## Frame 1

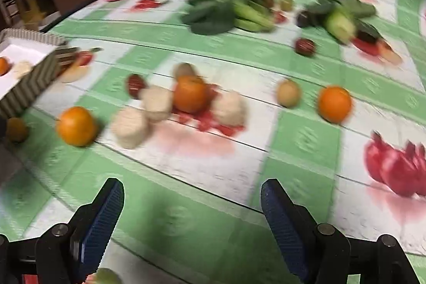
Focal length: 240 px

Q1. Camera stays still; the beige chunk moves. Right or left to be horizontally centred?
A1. right

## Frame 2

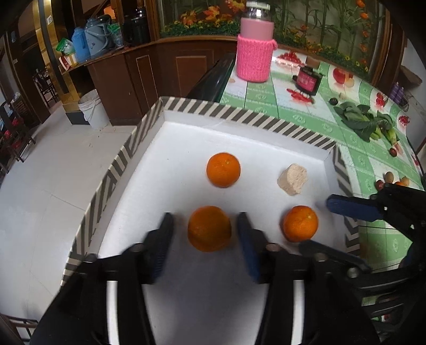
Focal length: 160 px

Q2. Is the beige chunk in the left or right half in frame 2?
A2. right

